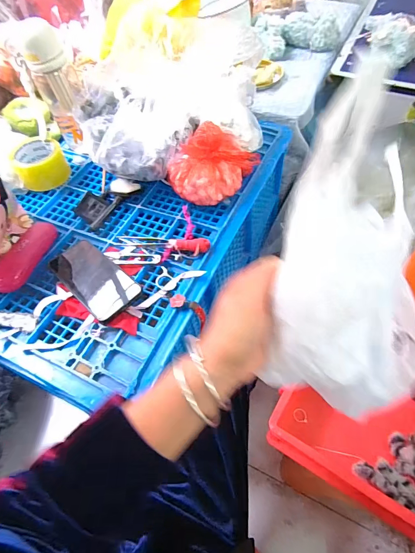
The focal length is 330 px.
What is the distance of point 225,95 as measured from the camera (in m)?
0.61

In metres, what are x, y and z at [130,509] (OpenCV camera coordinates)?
(-0.095, 0.286, 0.405)

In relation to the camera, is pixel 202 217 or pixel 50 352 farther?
pixel 202 217

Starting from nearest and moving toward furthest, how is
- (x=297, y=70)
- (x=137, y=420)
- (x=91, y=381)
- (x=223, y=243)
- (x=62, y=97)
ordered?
1. (x=137, y=420)
2. (x=91, y=381)
3. (x=223, y=243)
4. (x=62, y=97)
5. (x=297, y=70)

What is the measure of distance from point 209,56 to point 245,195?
257 mm

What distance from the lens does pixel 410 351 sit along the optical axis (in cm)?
37.9

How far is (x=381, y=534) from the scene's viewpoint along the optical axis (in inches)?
28.63

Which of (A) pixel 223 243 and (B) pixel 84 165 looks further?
(B) pixel 84 165

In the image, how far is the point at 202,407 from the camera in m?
0.30

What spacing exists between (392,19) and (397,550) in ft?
3.81

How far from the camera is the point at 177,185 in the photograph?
578 millimetres

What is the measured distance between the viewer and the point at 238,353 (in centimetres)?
27.7

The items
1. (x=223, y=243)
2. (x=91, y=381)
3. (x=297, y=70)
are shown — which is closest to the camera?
(x=91, y=381)

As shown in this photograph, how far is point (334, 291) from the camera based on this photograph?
26.7cm

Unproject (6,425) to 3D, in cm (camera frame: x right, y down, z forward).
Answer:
(-54.0, 40.0, 88.4)

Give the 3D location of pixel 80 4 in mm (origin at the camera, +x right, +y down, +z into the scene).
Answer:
(-327, -702, 849)

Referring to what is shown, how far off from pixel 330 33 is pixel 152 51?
49.0cm

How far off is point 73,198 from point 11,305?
0.820ft

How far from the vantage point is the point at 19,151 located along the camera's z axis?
650 millimetres

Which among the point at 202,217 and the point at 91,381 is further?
the point at 202,217

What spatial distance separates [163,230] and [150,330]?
196 mm

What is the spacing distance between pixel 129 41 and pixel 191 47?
0.376ft

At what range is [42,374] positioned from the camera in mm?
449
